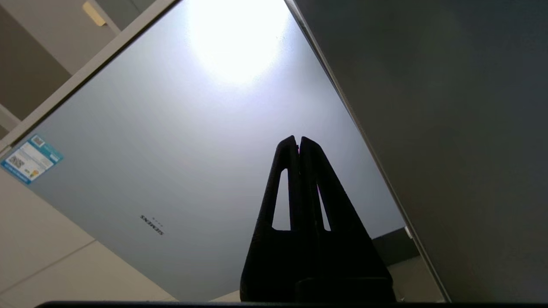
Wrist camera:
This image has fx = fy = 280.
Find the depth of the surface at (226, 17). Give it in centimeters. Roughly 43.5cm
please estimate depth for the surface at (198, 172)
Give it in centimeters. Roughly 58.8cm
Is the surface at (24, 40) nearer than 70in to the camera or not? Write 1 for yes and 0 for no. 1
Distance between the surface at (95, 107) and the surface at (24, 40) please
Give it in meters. Roughly 0.894m
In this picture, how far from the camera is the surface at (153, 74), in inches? Roughly 19.2in
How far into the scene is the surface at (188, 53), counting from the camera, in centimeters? Roughly 46.6cm
